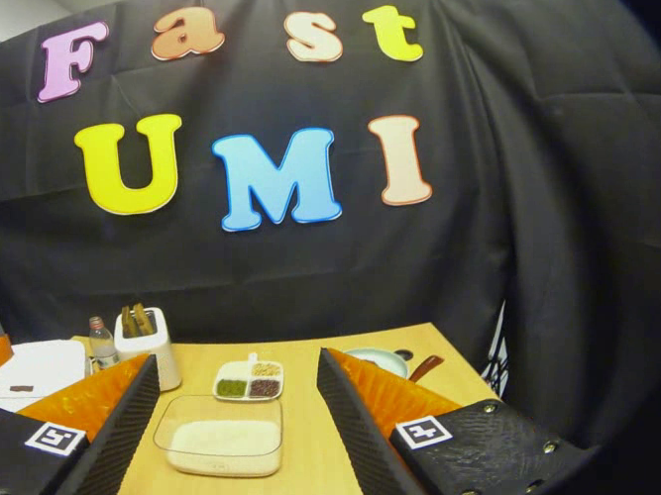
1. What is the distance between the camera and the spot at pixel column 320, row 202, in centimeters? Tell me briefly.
The spot at pixel column 320, row 202 is at a depth of 92.1 cm.
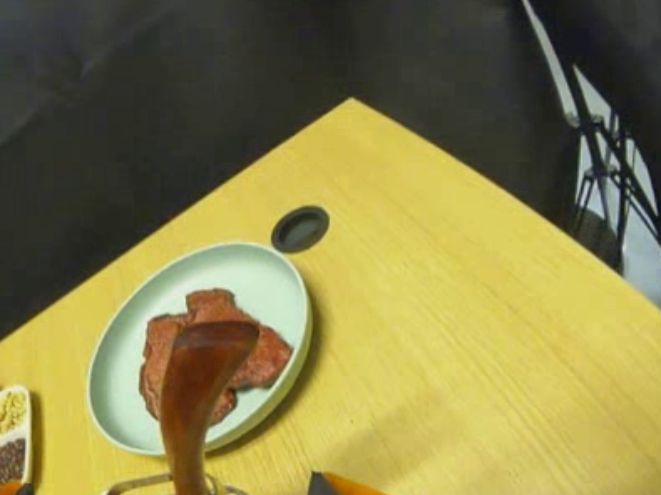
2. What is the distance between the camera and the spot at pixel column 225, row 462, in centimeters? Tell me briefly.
The spot at pixel column 225, row 462 is at a depth of 33.4 cm.
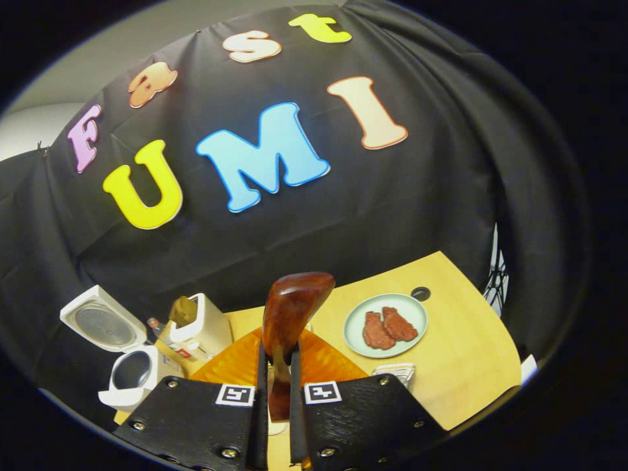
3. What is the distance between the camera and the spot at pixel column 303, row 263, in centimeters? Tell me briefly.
The spot at pixel column 303, row 263 is at a depth of 73.9 cm.
